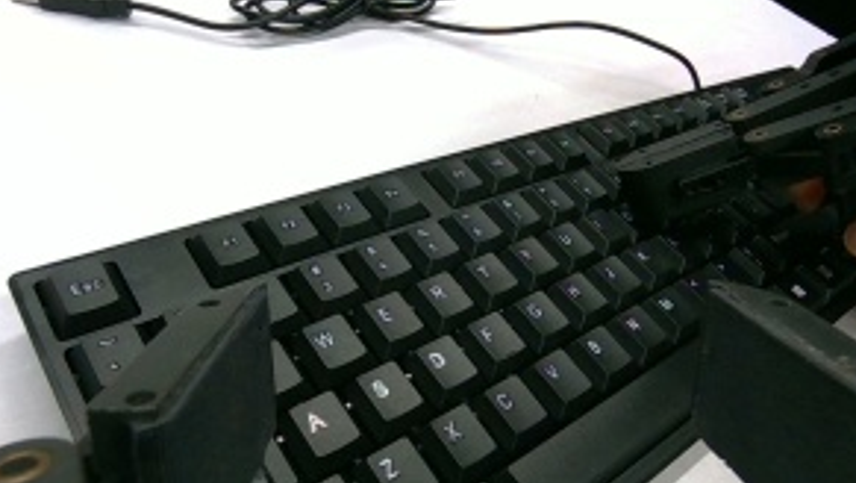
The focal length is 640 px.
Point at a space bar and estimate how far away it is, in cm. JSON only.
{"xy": [566, 469], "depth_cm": 16.3}
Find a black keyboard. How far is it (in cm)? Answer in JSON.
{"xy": [483, 304], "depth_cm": 19.3}
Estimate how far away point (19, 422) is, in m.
0.153
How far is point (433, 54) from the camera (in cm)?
32.8
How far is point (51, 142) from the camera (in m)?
0.218
